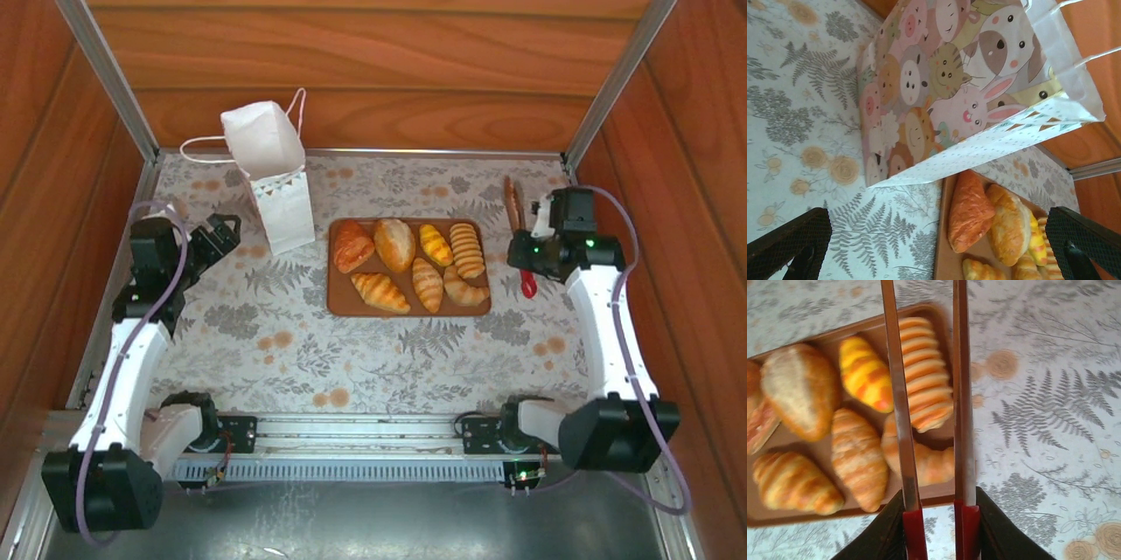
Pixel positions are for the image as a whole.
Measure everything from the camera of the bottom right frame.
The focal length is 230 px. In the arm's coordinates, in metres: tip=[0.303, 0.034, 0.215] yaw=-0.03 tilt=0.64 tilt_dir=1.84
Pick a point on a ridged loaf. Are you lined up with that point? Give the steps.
Ridged loaf: pixel (923, 373)
Going straight down, the gripper lands at: (939, 498)
Error right in the image ≈ -0.050 m
Error up in the image ≈ 0.114 m
Image right, in the arm's axes = (cos(yaw), sin(yaw)) = (cos(-0.03), sin(-0.03)) = (1.000, -0.030)
Image up, in the arm's axes = (-sin(yaw), cos(yaw)) = (0.030, 1.000)
Move = error right × image right + error up × image up = -0.050 × (1.000, -0.030) + 0.114 × (0.030, 1.000) = (-0.047, 0.116) m
Target = tip + move = (0.303, 0.034) + (-0.047, 0.116) = (0.256, 0.150) m
Length of the move = √((-0.047)² + 0.116²) = 0.125 m
Lined up (within 0.02 m)? 0.125 ≥ 0.02, so no
